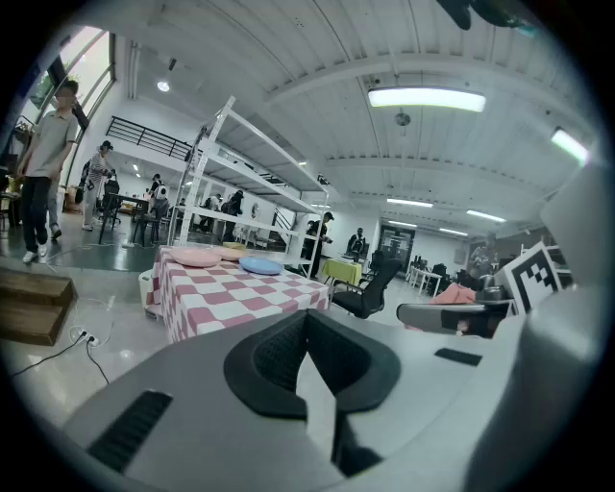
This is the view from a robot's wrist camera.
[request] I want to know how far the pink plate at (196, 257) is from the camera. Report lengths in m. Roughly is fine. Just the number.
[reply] 0.6
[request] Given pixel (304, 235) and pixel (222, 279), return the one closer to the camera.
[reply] pixel (222, 279)
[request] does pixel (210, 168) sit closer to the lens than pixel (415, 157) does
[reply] Yes.
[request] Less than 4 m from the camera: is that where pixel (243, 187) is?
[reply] Yes.
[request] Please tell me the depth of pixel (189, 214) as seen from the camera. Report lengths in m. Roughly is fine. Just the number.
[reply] 0.9
